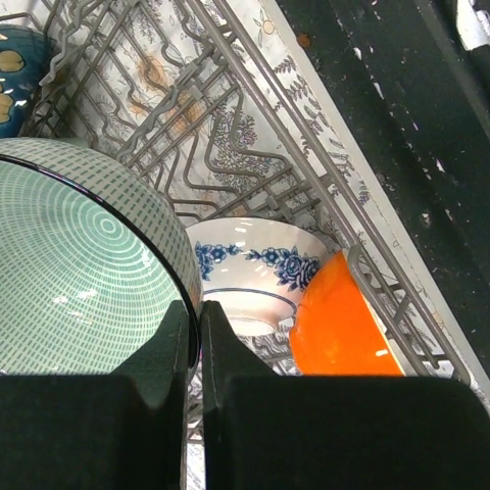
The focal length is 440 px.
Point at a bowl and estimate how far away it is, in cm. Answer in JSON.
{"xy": [259, 255], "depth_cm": 28.3}
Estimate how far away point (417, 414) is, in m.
0.03
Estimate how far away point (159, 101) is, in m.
0.37
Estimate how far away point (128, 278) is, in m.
0.18
